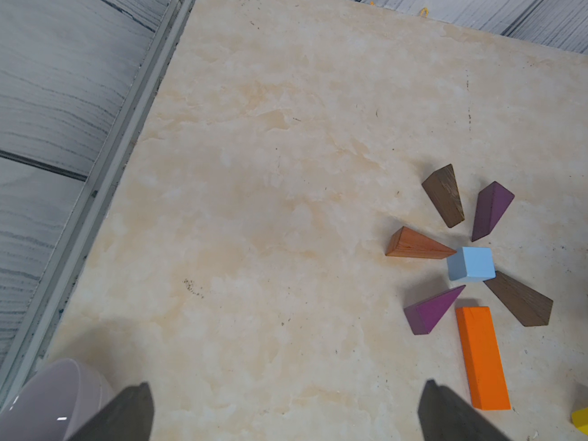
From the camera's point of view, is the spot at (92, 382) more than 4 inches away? yes
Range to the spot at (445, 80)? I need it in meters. 0.426 meters
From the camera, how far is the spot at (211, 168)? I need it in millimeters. 347 millimeters
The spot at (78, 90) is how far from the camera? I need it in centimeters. 33.5 centimeters
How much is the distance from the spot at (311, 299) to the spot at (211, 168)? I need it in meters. 0.178 meters
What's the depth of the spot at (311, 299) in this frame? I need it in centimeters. 31.3 centimeters
